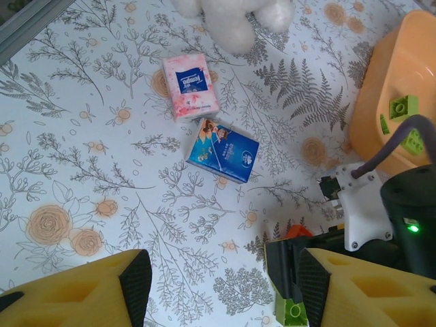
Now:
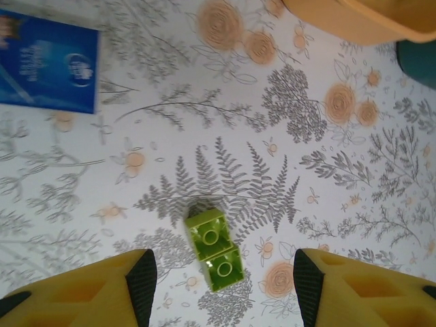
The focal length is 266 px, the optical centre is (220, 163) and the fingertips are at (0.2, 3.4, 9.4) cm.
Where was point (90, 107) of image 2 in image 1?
[246, 179]
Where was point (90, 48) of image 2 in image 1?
[254, 150]
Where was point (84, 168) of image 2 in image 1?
[224, 213]
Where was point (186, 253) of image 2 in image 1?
[267, 294]
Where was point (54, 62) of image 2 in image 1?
[237, 152]
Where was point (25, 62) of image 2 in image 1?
[225, 150]
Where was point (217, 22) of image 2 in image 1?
[313, 149]
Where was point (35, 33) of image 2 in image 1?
[233, 138]
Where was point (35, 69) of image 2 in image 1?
[228, 154]
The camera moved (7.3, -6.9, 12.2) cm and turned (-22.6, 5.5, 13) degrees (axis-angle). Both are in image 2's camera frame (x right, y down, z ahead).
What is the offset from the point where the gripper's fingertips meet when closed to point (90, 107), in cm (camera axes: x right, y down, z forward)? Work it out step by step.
Same point in image 1: (246, 179)
Lens distortion: small
Corrected for the turn = (246, 179) rotated by (22.6, -5.5, -13) degrees = (212, 68)
Shift in x = 212 - 90 = 122 px
Pixels from centre = 212 - 220 = -8 px
Depth = (focal length * move right - pixels from centre * move ahead) / shift = (266 * 7.3 - (-8) * 12.2) / 122 = (1941.8 - (-97.6)) / 122 = 2039.4 / 122 = 16.7 cm
Right of the camera = (x - centre x) * depth / focal length = (90 - 220) * 16.7 / 266 = -8.2 cm
Down from the camera = (y - centre y) * depth / focal length = (107 - 163) * 16.7 / 266 = -3.5 cm
From the fingertips = (right, down, depth) - fingertips = (-8.2, -3.5, 16.7) - (0.2, 3.4, 9.4) = (-8.4, -6.9, 7.3) cm
Would closing now pinch that exact spot? no
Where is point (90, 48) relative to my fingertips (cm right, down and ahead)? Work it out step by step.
Same point in image 1: (254, 150)
Lens distortion: small
Corrected for the turn = (254, 150) rotated by (22.6, -5.5, -13) degrees = (213, 33)
Shift in x = 213 - 90 = 123 px
Pixels from centre = 213 - 220 = -7 px
Depth = (focal length * move right - pixels from centre * move ahead) / shift = (266 * 7.3 - (-7) * 12.2) / 123 = (1941.8 - (-85.4)) / 123 = 2027.2 / 123 = 16.5 cm
Right of the camera = (x - centre x) * depth / focal length = (90 - 220) * 16.5 / 266 = -8.1 cm
Down from the camera = (y - centre y) * depth / focal length = (48 - 163) * 16.5 / 266 = -7.1 cm
From the fingertips = (right, down, depth) - fingertips = (-8.1, -7.1, 16.5) - (0.2, 3.4, 9.4) = (-8.3, -10.5, 7.1) cm
Would closing now pinch that exact spot? no
